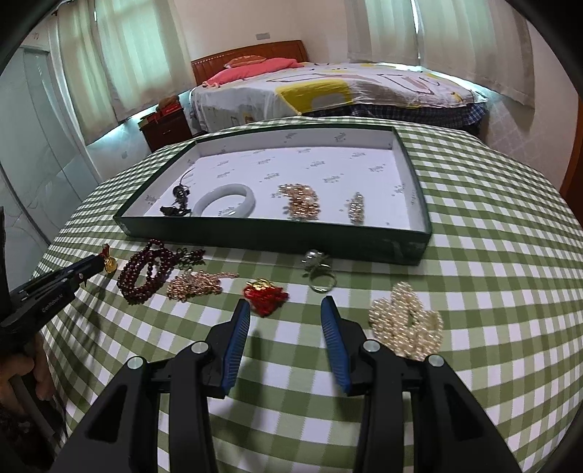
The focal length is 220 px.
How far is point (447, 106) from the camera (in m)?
0.652
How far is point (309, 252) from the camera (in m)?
0.153
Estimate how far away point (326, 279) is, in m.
0.153
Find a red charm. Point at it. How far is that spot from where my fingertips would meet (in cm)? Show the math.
Where the fingertips would meet: at (285, 311), depth ≈ 12.9 cm
Red charm: at (265, 295), depth ≈ 14.0 cm
Forward = object depth - fingertip depth = 14.0 - 12.9 = 1.1 cm
Right of the fingertips ≈ -1.3 cm
Down from the fingertips ≈ -0.8 cm
Total distance = sqrt(forward^2 + right^2 + down^2) = sqrt(1.1^2 + (-1.3)^2 + (-0.8)^2) = 1.9 cm
